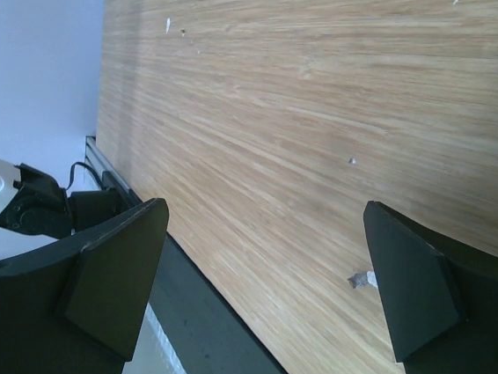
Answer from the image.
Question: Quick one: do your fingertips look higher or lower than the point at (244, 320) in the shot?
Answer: Higher

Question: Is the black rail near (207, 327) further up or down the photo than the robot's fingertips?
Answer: Down

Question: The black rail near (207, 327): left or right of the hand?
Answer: Left

